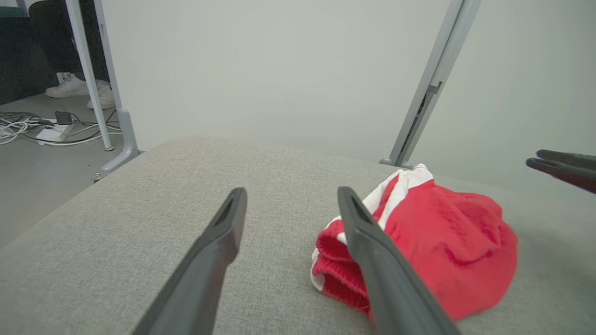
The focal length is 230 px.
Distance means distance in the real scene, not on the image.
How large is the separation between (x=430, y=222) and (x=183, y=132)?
90.2cm

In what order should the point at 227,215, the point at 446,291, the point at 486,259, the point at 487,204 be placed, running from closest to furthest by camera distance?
1. the point at 227,215
2. the point at 446,291
3. the point at 486,259
4. the point at 487,204

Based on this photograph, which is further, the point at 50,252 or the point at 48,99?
the point at 48,99

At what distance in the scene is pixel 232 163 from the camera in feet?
1.210

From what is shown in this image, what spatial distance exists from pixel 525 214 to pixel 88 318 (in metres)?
0.564

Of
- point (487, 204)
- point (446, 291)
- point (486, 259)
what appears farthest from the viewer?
point (487, 204)

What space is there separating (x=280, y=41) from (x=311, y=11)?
0.120 m

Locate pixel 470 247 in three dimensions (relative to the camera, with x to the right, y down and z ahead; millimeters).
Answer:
(170, 69, 218)

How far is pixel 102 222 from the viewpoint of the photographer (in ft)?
0.783

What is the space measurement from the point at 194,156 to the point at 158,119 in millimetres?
656

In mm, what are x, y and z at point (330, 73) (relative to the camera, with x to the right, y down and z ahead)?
(103, -332, 721)

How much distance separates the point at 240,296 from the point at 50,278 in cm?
16.5

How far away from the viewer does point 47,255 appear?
0.653 ft

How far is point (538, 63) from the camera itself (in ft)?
2.042

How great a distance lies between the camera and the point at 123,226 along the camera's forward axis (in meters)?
0.235

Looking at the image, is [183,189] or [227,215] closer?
[227,215]

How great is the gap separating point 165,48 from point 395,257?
94.5 centimetres

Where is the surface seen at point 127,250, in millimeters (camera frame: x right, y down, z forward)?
(-161, 69, 210)

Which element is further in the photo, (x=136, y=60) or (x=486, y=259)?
(x=136, y=60)

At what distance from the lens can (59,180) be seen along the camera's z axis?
90.0 cm

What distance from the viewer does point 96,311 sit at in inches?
6.46

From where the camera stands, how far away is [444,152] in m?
0.786

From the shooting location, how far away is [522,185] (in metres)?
0.808
